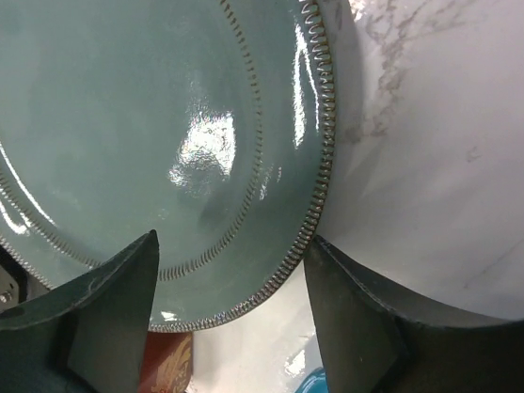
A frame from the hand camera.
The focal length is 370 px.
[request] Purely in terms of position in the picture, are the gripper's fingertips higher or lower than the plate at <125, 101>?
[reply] Lower.
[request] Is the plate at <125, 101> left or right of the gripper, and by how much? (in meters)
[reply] 0.05 meters to the left.
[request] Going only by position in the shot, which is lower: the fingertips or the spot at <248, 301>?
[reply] The spot at <248, 301>.
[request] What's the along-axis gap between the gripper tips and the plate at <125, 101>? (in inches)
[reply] Approx. 2 inches.
